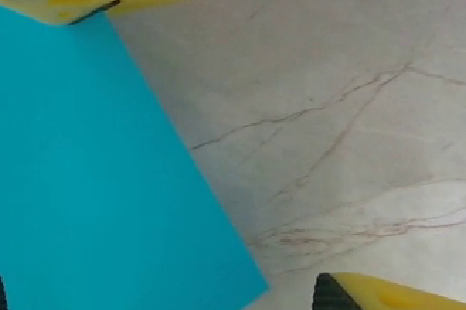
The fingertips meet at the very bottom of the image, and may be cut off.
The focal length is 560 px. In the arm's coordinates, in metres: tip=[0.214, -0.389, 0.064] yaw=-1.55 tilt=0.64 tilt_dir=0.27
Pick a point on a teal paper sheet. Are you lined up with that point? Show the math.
Teal paper sheet: at (12, 147)
Where the gripper would land, going straight down: (192, 264)
Offset right in the image ≈ -0.049 m
Offset up in the image ≈ 0.030 m
Image right, in the arm's axes = (cos(yaw), sin(yaw)) = (cos(-1.55), sin(-1.55)) = (0.021, -1.000)
Image up, in the arm's axes = (-sin(yaw), cos(yaw)) = (1.000, 0.021)
Move = offset right · image right + offset up · image up = -0.049 · (0.021, -1.000) + 0.030 · (1.000, 0.021) = (0.029, 0.050) m
Target = tip + move = (0.214, -0.389) + (0.029, 0.050) = (0.243, -0.339) m
Length of the move = √(0.029² + 0.050²) = 0.058 m
Lined up (within 0.02 m)? 0.058 ≥ 0.02, so no
